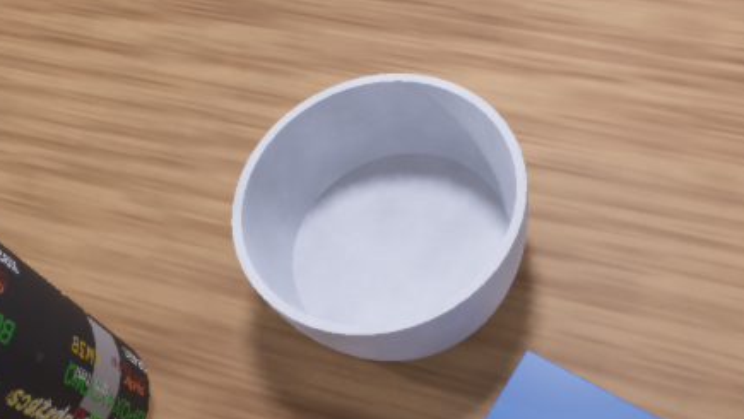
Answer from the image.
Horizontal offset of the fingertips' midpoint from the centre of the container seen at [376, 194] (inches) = 6.6
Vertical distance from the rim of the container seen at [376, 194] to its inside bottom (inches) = 1.7
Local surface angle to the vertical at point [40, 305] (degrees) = 0
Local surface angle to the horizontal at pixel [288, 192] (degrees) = 79
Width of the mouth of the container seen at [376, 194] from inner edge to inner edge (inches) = 4.1
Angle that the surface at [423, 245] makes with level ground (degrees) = 0
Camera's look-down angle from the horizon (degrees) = 57
